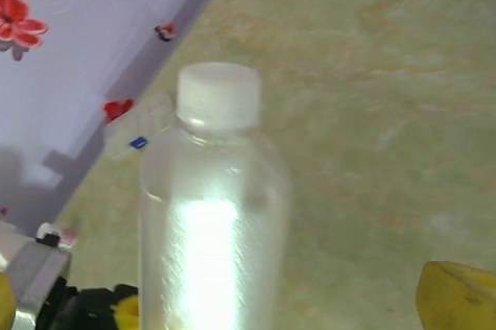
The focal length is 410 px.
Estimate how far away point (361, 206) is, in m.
0.403
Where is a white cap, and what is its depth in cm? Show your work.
Pixel: (218, 93)
Opposite edges: (178, 97), (260, 97)
Size in pixels = 260 - 178 = 82 px
Real size ~ 2.9 cm
Distance = focal length * real size / size in pixels = 410 * 2.9 / 82 = 14.5 cm
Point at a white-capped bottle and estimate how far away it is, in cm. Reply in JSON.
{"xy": [216, 187], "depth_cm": 13.5}
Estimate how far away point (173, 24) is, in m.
0.764
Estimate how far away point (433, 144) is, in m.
0.390
